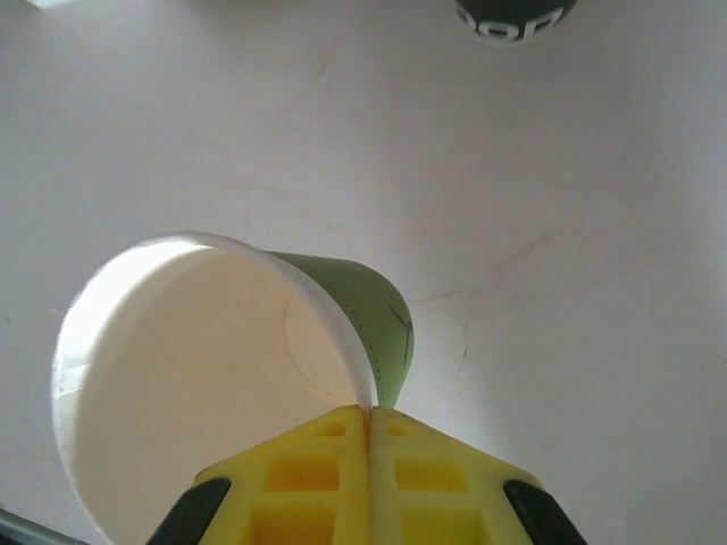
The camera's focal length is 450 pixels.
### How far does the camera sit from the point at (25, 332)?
0.340 meters

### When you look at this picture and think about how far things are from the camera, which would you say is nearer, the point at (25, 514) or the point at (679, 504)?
The point at (679, 504)

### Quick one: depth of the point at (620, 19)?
0.224 meters

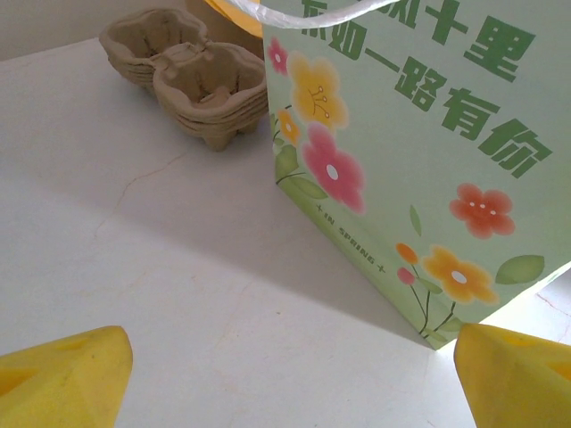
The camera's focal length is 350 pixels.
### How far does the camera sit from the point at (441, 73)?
0.143 meters

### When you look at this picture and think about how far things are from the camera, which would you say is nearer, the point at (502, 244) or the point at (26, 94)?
The point at (502, 244)

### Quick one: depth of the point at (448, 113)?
0.151 meters

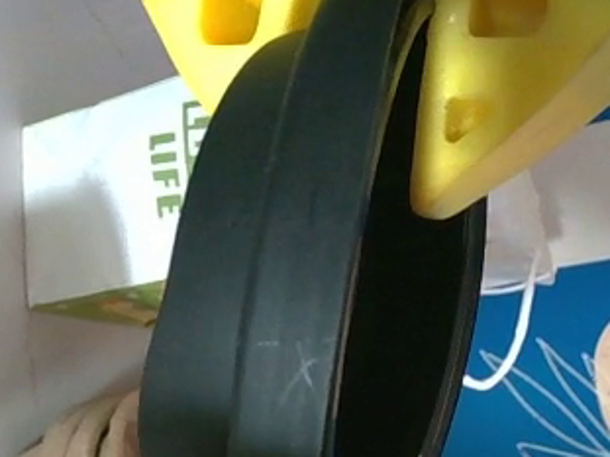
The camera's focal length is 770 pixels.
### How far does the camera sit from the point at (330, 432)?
0.068 meters

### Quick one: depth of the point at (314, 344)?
0.068 meters

